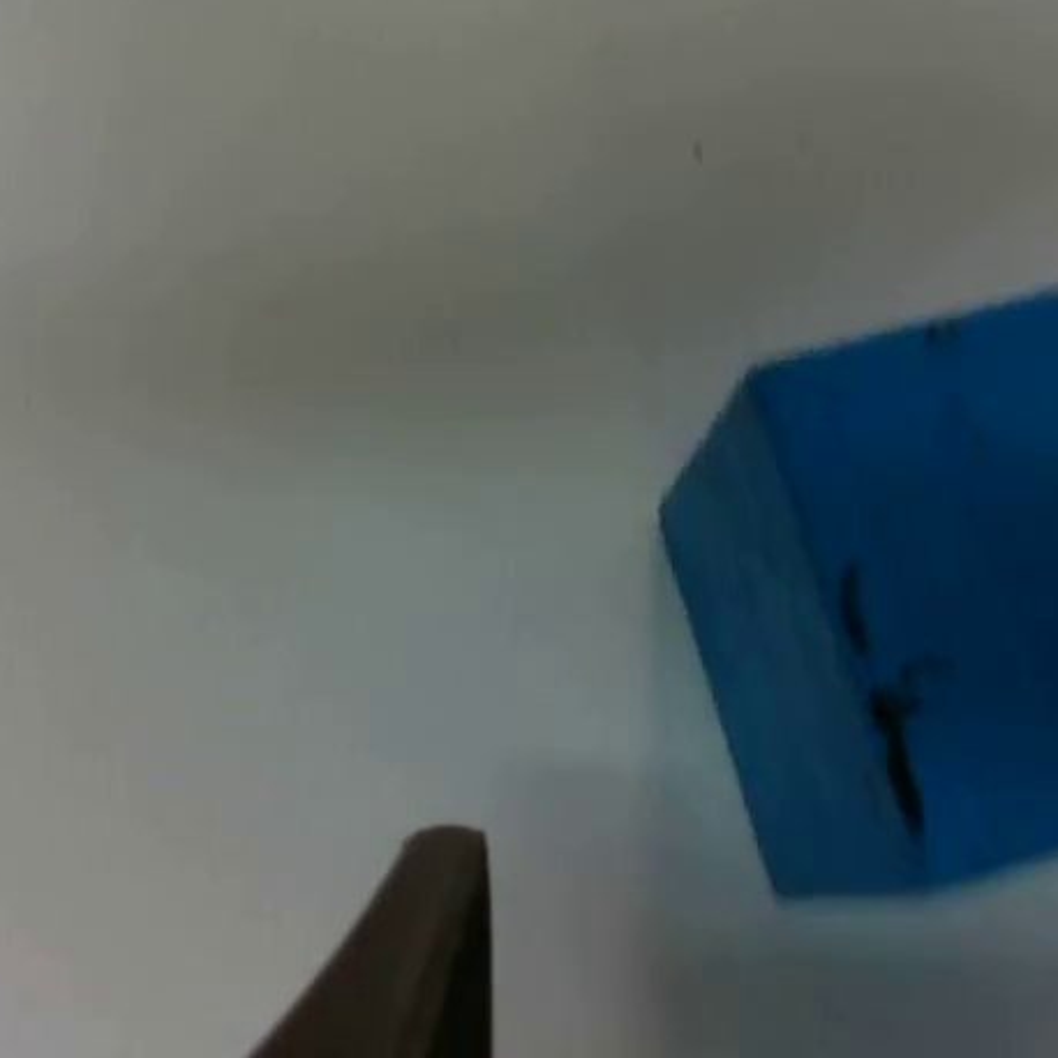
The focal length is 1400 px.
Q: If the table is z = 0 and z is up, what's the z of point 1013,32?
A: 0.000 m.
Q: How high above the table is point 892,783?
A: 0.057 m.
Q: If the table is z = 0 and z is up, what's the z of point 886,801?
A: 0.054 m.
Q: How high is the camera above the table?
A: 0.174 m.
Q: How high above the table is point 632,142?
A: 0.000 m.
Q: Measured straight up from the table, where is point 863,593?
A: 0.056 m.
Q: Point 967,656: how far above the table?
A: 0.057 m.
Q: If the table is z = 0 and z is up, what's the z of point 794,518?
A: 0.055 m.
